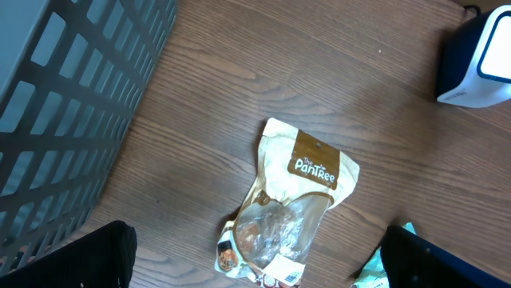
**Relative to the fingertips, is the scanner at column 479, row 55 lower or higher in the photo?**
Higher.

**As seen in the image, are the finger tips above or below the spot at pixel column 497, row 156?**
Below.

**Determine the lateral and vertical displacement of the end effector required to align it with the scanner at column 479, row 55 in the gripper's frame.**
Right: 11.9 inches / up: 1.1 inches.

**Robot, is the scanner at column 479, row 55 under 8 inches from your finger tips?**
No.

